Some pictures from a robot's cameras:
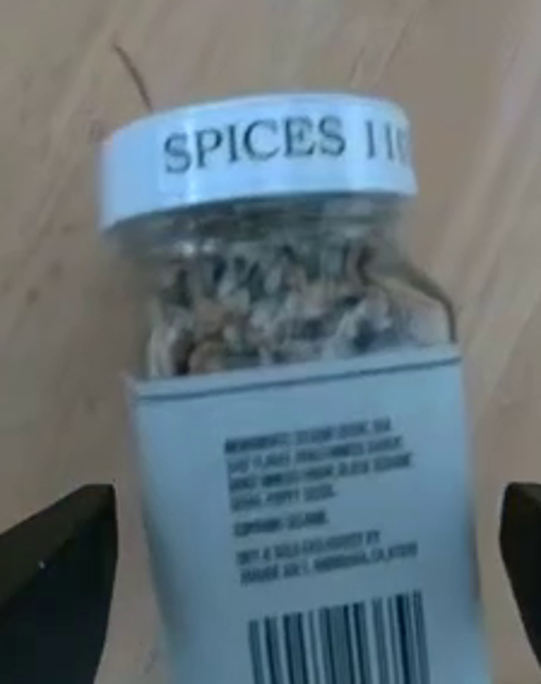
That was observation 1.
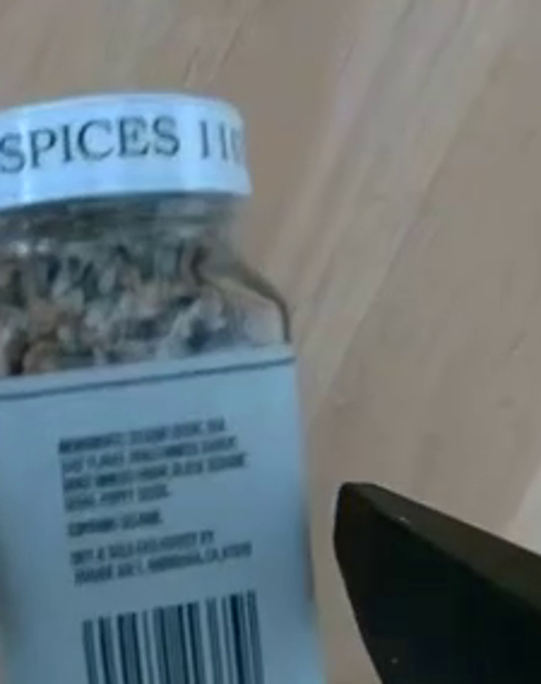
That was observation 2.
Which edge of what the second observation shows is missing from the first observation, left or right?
Right
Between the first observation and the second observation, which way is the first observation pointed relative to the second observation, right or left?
Left
